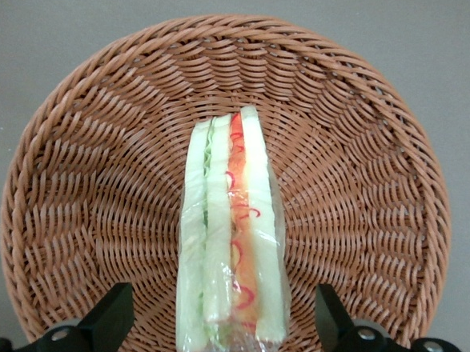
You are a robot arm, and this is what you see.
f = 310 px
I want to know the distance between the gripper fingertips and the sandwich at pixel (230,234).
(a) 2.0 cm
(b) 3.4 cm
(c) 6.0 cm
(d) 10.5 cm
b
